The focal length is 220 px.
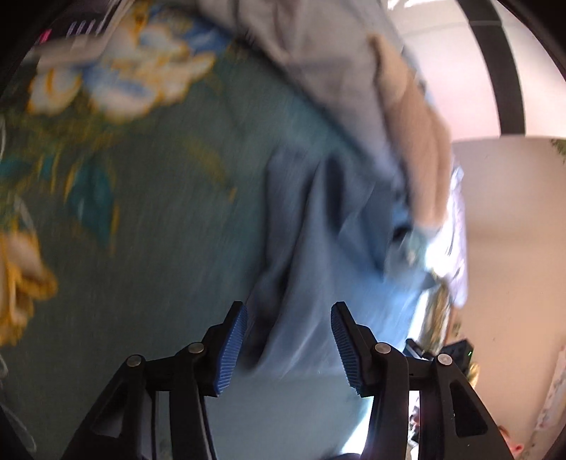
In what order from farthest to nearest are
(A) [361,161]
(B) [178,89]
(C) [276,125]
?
(A) [361,161], (C) [276,125], (B) [178,89]

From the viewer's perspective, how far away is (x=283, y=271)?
0.18m

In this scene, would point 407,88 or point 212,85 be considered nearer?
point 212,85

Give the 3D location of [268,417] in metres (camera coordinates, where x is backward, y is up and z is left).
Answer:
(-0.173, -0.173, 0.018)

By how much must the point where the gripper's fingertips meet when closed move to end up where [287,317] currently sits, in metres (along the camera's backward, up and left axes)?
(-0.050, -0.025, -0.002)

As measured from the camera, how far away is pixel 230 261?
0.509ft

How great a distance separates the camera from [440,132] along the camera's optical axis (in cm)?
24.6

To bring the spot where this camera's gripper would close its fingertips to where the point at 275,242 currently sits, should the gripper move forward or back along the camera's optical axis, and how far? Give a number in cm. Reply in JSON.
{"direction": "forward", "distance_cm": 5.0}

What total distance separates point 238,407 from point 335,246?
18.7 centimetres

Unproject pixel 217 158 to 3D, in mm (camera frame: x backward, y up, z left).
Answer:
(-147, 67, 50)

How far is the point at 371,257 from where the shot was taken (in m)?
0.27

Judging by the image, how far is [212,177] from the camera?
0.14 m

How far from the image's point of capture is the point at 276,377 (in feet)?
0.59

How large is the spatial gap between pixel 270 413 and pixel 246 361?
0.260ft

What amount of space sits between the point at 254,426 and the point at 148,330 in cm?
14.6

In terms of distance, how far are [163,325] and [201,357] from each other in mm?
67

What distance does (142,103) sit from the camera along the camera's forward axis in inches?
4.06

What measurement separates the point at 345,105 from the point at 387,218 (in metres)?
0.15

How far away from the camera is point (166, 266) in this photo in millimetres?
124

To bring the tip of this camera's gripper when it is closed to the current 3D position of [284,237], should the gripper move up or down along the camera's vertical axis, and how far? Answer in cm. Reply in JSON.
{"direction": "up", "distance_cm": 4.4}

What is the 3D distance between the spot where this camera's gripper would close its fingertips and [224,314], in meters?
0.05

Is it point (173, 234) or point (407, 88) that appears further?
point (407, 88)

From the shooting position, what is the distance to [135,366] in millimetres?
60

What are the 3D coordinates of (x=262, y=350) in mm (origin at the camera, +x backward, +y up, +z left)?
(-169, -87, 20)

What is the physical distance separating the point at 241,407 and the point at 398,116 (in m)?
0.36

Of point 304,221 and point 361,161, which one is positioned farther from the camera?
point 361,161

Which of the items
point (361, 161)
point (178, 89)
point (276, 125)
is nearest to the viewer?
point (178, 89)
